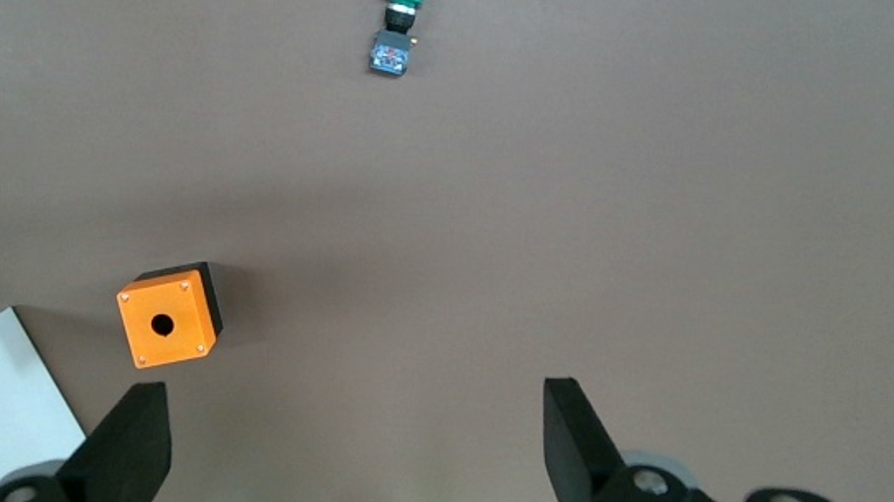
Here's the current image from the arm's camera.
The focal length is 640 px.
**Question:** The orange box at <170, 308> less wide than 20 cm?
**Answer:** Yes

